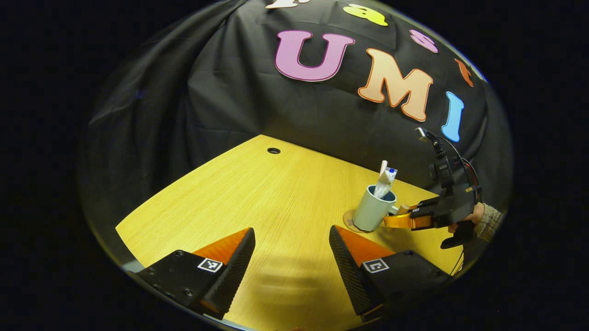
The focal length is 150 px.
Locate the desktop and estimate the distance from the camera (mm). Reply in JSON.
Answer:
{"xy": [257, 193], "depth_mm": 361}

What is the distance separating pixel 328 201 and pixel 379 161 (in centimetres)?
38.0

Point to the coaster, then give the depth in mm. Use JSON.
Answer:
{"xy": [349, 222], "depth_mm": 326}

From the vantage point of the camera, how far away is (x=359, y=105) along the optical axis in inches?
18.95

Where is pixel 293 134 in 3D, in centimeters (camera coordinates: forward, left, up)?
(63.8, 0.7, 18.1)

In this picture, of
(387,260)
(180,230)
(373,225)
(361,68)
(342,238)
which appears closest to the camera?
(387,260)

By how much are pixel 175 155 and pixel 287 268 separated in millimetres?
918

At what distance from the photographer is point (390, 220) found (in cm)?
25.6

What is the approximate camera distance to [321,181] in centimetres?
46.6

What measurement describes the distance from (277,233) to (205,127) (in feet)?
2.316

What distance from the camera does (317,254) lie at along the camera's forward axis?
23.7 cm

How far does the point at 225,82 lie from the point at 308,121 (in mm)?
450

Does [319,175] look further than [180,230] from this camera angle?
Yes

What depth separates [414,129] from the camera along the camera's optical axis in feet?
1.484

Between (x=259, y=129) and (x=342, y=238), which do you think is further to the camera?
(x=259, y=129)

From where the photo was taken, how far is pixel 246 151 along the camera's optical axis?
1.738 ft

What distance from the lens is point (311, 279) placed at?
0.184 meters

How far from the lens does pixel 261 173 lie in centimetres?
43.9

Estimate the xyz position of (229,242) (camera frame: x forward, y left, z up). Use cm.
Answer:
(9.6, 5.3, -6.6)
